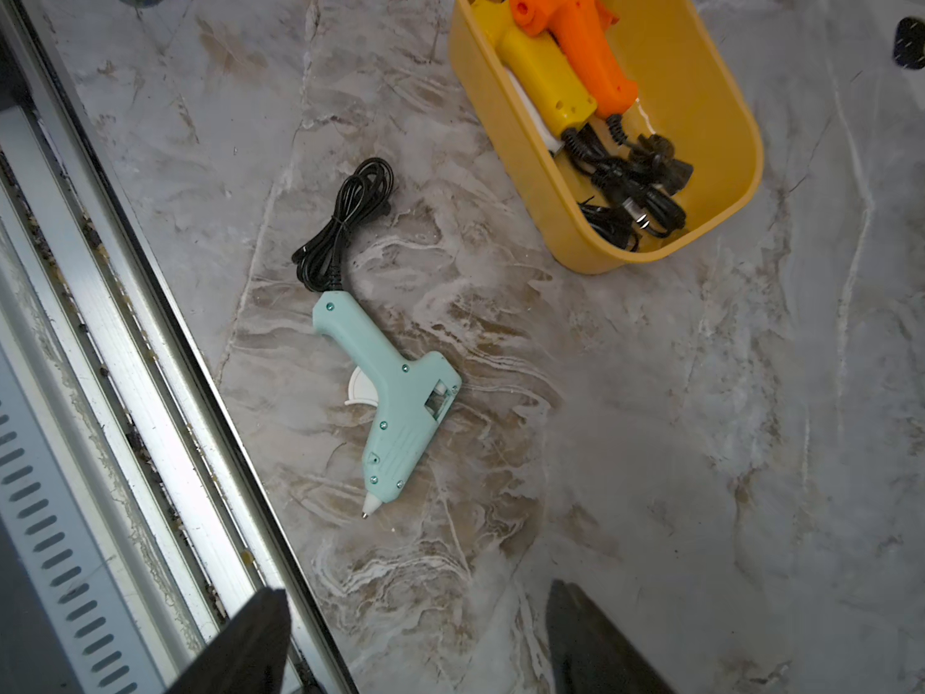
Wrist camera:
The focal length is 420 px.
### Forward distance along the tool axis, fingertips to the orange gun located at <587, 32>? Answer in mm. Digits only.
283

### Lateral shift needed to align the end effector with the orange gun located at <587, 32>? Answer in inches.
4.3 right

